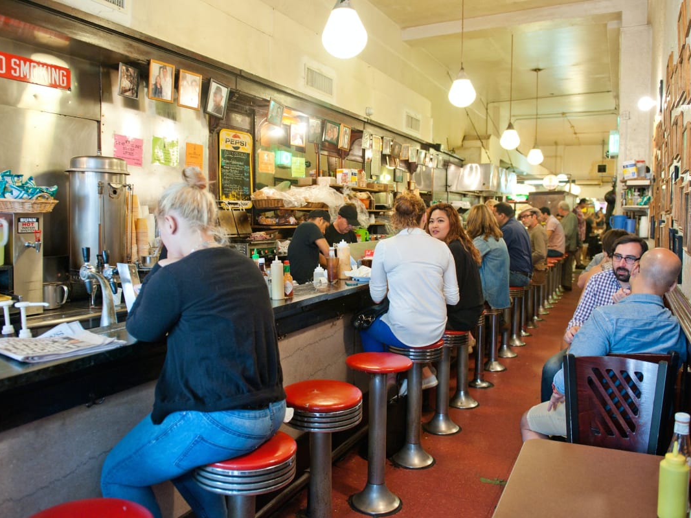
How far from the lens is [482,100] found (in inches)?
550

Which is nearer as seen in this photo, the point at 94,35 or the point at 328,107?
the point at 94,35

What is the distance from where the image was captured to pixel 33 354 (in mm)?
1792

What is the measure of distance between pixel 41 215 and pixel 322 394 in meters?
2.19

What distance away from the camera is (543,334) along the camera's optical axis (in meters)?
7.53

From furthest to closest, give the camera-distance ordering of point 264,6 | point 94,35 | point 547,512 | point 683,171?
1. point 264,6
2. point 94,35
3. point 683,171
4. point 547,512

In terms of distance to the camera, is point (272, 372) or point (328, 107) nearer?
point (272, 372)

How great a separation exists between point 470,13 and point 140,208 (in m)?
6.23

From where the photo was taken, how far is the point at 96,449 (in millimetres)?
2118

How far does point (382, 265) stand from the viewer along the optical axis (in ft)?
11.8

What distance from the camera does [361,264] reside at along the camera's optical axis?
5085 millimetres

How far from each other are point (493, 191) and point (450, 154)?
6.35ft

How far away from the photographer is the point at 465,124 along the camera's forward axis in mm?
13420

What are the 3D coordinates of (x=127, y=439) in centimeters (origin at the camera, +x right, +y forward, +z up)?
(-76, 195, -63)

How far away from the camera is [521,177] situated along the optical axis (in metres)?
18.7

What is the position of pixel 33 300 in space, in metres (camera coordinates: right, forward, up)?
(-1.93, 3.46, -0.26)

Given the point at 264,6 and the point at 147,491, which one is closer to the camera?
the point at 147,491

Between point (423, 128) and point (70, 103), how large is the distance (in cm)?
714

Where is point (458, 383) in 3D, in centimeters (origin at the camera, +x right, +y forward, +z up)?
(96, 471, -106)

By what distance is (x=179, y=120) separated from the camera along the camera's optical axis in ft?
16.3

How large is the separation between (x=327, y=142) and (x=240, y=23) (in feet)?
6.46

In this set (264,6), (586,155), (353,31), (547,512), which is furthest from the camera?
(586,155)

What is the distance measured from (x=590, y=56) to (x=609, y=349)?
33.4ft
